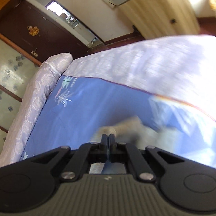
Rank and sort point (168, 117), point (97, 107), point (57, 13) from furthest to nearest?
point (57, 13), point (97, 107), point (168, 117)

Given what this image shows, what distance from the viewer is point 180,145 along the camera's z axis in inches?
6.98

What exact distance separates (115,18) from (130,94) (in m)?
1.48

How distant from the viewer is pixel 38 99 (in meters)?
0.85

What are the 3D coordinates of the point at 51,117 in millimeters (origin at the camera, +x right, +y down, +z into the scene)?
(-294, 50, 655)

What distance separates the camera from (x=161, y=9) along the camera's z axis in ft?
2.11

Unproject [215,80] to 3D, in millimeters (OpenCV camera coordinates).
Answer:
(207, -53, 190)

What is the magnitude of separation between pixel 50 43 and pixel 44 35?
0.21 metres

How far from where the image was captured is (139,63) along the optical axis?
35.1 centimetres

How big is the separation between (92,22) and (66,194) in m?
2.07

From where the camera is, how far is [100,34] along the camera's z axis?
181.6 cm

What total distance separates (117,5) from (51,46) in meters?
1.86

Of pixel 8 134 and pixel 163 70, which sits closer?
pixel 163 70

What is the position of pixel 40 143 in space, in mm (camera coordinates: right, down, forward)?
(-354, 189, 616)

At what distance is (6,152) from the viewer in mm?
1054

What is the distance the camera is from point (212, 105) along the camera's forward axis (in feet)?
0.58

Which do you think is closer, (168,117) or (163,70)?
(168,117)

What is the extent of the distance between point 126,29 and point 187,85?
1534 mm

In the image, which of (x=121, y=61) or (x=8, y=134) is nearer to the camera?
(x=121, y=61)

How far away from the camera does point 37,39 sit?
201.6 centimetres

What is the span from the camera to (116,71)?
413 mm

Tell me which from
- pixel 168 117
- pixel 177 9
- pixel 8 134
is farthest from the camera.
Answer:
pixel 8 134

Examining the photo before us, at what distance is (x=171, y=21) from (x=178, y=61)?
0.70m
